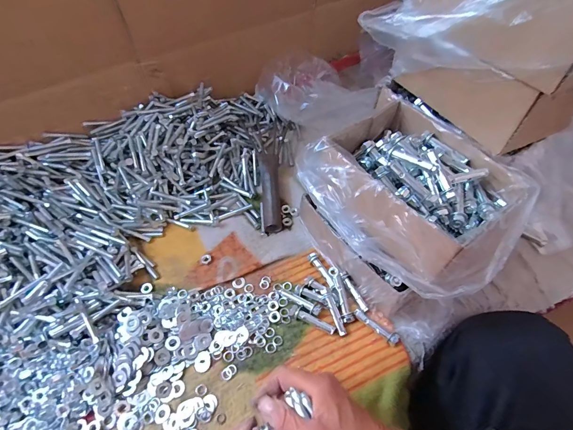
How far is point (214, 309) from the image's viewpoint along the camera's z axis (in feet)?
1.337

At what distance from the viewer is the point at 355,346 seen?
1.262ft

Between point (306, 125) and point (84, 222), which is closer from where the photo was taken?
point (84, 222)

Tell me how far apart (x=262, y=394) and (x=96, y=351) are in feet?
0.649

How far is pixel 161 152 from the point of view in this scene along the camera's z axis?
0.482 metres

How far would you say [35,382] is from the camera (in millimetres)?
362

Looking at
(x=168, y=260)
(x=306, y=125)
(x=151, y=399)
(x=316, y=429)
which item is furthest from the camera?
(x=306, y=125)

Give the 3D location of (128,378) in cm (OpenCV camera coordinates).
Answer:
(-16.9, 17.5, 35.5)

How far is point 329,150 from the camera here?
1.115 ft

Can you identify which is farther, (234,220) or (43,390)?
(234,220)

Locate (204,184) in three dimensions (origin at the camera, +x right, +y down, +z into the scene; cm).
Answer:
(-12.6, -4.7, 51.4)

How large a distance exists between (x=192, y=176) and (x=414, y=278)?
0.342 metres

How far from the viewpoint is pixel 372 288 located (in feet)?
1.285

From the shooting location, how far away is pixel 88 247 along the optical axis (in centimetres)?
42.3

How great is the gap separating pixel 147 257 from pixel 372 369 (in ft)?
1.051

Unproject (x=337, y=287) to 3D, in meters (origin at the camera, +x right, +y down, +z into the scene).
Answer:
(0.063, 0.089, 0.407)

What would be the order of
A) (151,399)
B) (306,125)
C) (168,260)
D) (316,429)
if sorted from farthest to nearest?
1. (306,125)
2. (168,260)
3. (151,399)
4. (316,429)

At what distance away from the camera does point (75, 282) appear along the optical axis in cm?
40.1

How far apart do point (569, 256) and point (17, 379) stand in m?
0.697

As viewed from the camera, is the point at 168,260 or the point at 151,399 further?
the point at 168,260

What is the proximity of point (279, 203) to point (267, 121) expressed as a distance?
187mm

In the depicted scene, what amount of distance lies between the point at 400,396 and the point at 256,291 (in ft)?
0.680

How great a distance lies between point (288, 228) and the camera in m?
0.478
